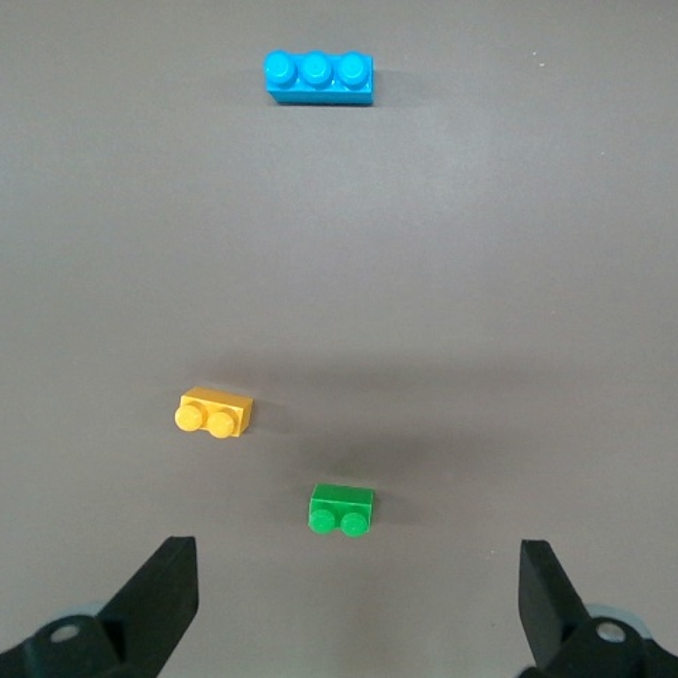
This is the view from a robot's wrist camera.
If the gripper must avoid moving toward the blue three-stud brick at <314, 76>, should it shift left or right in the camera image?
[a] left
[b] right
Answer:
[b] right
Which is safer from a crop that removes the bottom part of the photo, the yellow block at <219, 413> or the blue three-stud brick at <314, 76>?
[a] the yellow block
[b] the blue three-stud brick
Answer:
[b] the blue three-stud brick
